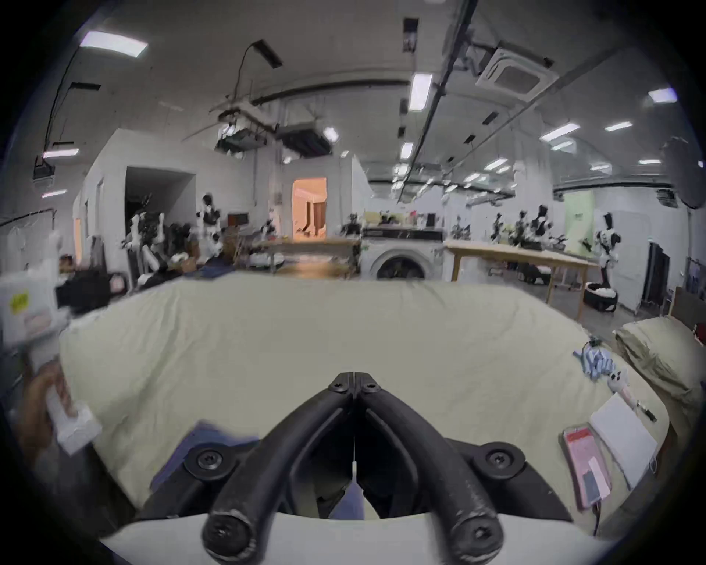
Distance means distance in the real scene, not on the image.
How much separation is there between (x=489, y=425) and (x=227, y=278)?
1244mm

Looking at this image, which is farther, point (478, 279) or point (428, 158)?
point (428, 158)

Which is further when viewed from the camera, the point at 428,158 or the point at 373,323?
the point at 428,158

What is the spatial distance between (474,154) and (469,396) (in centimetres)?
959.4

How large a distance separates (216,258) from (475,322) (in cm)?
396.4

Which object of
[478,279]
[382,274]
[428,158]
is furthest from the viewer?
[428,158]

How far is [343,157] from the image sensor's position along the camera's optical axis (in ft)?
18.770

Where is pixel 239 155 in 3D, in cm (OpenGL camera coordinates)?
(-355.5, 399.7, -518.6)

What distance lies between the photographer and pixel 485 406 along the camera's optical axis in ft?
0.875

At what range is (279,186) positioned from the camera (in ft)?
19.523

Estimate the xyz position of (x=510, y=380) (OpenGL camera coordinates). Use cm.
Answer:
(31.6, -19.6, -31.1)

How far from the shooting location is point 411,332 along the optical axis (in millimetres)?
526

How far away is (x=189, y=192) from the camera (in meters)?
3.707

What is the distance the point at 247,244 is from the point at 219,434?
14.537 ft

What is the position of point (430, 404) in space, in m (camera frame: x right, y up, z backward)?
(0.128, -0.200, -0.293)

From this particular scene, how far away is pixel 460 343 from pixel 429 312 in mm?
190

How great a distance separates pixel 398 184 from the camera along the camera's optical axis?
786.7 cm

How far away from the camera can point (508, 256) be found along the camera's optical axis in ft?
4.088

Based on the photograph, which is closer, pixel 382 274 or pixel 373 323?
pixel 373 323

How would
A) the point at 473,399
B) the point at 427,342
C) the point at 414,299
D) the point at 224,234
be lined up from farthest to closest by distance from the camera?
the point at 224,234 → the point at 414,299 → the point at 427,342 → the point at 473,399

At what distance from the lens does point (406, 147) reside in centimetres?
583.7

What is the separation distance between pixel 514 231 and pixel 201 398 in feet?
20.293

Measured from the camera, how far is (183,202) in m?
3.786
